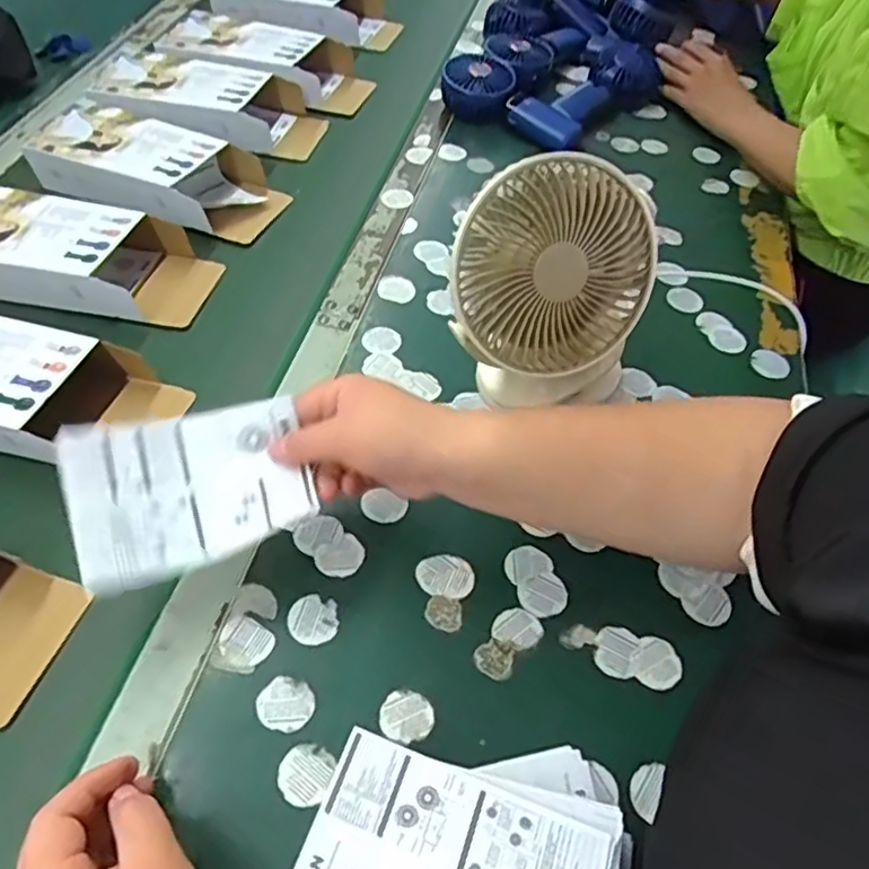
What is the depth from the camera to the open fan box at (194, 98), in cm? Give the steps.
Edges: (105, 63), (325, 133)
Actual size across the line of sight ~ 26.0 cm
Size in pixels = sqrt((325 - 105)**2 + (133 - 63)**2) = 231 px
Focal length ~ 670 px
Distance from the camera = focal length * actual size / size in pixels = 670 * 26.0 / 231 = 75.4 cm
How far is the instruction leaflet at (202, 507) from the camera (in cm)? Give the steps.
Edges: (68, 522), (310, 471)
Actual size across the line of sight ~ 14.7 cm
Size in pixels = sqrt((310 - 68)**2 + (522 - 471)**2) = 247 px
Distance from the camera = focal length * actual size / size in pixels = 670 * 14.7 / 247 = 39.9 cm
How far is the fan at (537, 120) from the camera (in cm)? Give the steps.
Edges: (440, 79), (581, 129)
Actual size across the line of sight ~ 17.8 cm
Size in pixels = sqrt((581 - 440)**2 + (129 - 79)**2) = 150 px
Distance from the camera = focal length * actual size / size in pixels = 670 * 17.8 / 150 = 79.5 cm
